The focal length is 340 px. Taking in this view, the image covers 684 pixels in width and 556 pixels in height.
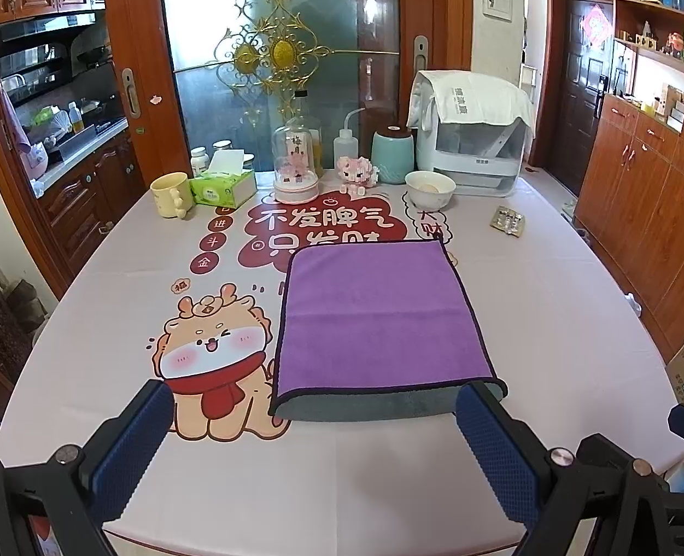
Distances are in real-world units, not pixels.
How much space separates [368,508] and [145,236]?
0.687m

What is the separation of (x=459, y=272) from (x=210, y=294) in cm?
42.9

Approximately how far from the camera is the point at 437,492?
0.302 meters

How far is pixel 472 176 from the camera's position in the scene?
0.755 meters

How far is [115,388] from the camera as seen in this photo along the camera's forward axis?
0.378 m

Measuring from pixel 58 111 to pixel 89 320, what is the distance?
1.573 m

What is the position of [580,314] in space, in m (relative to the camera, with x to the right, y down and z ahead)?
(0.435, 0.060, 0.496)

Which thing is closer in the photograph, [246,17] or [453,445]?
[453,445]

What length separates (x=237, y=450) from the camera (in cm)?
33.5

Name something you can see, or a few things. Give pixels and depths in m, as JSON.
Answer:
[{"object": "purple towel", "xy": [379, 316], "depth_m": 0.491}]

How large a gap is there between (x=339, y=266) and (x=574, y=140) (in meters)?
3.212

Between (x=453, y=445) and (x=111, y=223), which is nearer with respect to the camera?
(x=453, y=445)

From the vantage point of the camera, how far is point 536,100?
256.8 centimetres

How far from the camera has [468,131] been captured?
26.95 inches

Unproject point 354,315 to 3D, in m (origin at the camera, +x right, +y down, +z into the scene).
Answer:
(0.019, 0.054, 0.492)

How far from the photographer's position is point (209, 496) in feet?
0.949

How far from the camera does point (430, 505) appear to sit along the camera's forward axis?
0.954 ft

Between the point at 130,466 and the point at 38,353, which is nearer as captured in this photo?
the point at 130,466
